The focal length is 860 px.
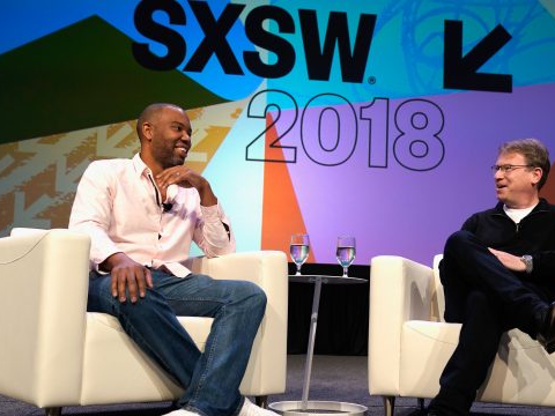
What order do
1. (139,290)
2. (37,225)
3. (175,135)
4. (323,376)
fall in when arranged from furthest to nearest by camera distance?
(37,225) → (323,376) → (175,135) → (139,290)

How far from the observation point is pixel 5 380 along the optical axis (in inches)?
102

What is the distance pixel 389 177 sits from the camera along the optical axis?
5.84 meters

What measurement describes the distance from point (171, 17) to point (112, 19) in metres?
0.39

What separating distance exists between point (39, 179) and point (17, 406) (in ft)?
8.94

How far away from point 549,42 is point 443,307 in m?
3.25

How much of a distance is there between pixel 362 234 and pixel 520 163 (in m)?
2.70

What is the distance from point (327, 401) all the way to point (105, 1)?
3507mm

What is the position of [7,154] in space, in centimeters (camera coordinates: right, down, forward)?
(-178, -35, 574)

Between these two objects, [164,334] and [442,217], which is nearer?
[164,334]

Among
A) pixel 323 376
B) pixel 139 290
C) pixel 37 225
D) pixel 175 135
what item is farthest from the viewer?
pixel 37 225

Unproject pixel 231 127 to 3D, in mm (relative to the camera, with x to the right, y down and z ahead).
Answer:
(-307, -541, 5797)

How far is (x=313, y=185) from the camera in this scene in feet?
19.1

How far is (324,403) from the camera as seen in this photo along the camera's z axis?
3.31 metres

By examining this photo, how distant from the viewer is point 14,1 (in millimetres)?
5773

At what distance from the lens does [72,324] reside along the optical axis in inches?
95.3

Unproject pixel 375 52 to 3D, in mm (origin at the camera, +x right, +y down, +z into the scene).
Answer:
(671, -1069, 5881)

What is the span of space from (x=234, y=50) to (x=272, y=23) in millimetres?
326

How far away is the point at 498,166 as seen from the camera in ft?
10.4

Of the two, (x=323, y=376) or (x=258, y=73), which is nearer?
(x=323, y=376)

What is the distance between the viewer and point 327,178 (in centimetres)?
582

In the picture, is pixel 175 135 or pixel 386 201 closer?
pixel 175 135

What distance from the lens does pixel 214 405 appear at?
95.3 inches
